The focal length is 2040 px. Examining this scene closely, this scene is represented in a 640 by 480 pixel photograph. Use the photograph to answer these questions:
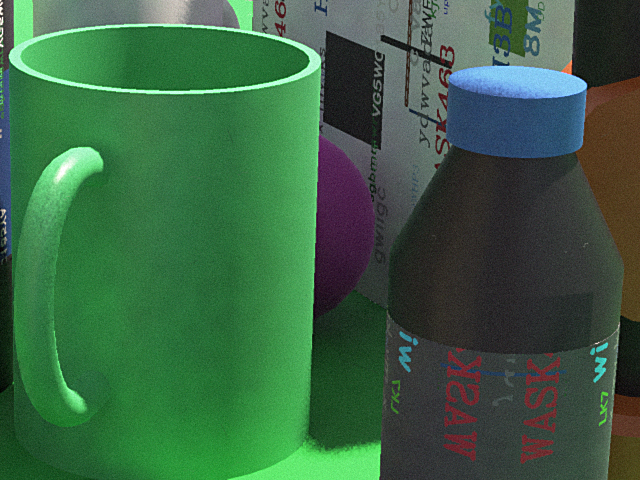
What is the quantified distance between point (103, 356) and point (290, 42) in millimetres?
107

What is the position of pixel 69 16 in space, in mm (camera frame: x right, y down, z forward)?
(-83, -74, 678)

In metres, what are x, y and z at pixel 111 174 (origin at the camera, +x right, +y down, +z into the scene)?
(-0.054, -0.017, 0.526)

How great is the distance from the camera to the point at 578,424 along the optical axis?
44.5cm

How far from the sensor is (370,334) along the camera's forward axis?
2.189 ft

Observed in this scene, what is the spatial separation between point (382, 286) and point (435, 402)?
24.6cm

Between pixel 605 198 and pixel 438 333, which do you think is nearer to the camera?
pixel 438 333

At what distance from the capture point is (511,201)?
43.4 cm

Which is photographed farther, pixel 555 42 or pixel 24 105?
pixel 555 42

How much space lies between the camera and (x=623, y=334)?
0.526 meters

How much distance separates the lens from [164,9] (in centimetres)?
67.6

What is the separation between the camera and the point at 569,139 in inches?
17.17

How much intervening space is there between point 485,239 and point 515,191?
12 millimetres

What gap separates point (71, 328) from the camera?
543 mm

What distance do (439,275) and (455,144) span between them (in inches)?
1.13

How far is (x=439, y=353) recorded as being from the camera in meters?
0.440
